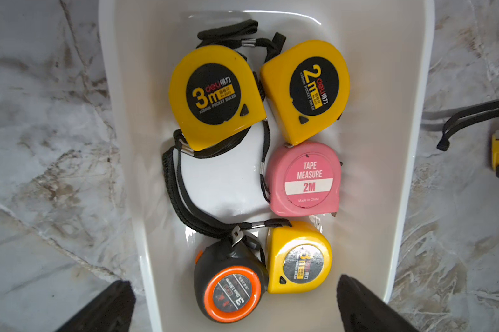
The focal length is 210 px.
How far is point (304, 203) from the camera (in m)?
0.173
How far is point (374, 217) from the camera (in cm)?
16.5
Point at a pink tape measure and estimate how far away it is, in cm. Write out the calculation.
Position in the image: (303, 170)
Opposite edges: (266, 180), (340, 177)
Span in the image = √((340 − 266)² + (180 − 177)²) = 74 px
Actual span ≈ 6.1 cm
Distance = focal length × actual span ÷ span in the image = 210 × 6.1 ÷ 74 = 17.3 cm
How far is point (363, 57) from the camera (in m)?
0.160
